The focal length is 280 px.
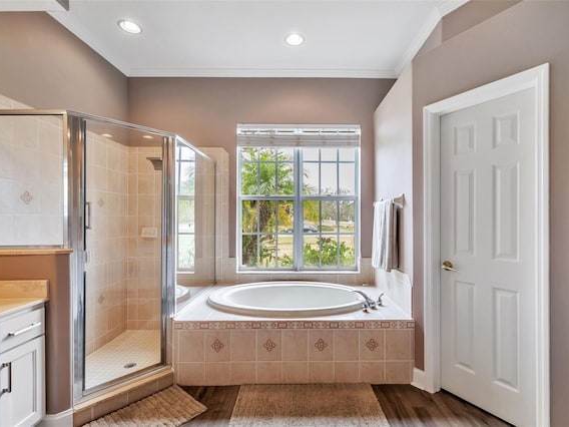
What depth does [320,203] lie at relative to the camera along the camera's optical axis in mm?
3021

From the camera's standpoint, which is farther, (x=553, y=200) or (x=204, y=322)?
(x=204, y=322)

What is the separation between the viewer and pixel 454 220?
1787mm

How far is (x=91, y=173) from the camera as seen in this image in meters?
1.89

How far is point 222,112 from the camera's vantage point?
2920 mm

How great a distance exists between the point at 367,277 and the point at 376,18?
2264 mm

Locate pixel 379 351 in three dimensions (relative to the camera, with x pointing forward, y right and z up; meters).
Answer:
(1.92, 0.66, -0.96)

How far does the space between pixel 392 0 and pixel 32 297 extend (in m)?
2.85

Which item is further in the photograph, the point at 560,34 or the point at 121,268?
the point at 121,268

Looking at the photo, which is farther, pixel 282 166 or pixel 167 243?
pixel 282 166

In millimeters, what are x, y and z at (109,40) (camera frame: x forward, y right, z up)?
(2442, -1466, 1456)

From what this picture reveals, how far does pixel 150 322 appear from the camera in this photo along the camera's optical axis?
214cm

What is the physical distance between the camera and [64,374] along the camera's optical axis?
5.27ft

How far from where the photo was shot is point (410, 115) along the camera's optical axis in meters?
1.99

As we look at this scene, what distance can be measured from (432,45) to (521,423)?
2.53 metres

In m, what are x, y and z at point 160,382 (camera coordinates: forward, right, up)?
(1.92, -0.82, -1.13)

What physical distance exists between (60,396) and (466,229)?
2545 mm

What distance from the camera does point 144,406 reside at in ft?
5.81

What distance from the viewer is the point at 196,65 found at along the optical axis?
2807mm

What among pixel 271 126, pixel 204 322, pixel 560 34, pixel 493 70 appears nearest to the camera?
pixel 560 34

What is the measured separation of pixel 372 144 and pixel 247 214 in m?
1.49

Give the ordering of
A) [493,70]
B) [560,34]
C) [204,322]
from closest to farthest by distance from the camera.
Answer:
[560,34]
[493,70]
[204,322]

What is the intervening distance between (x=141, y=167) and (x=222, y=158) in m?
0.86
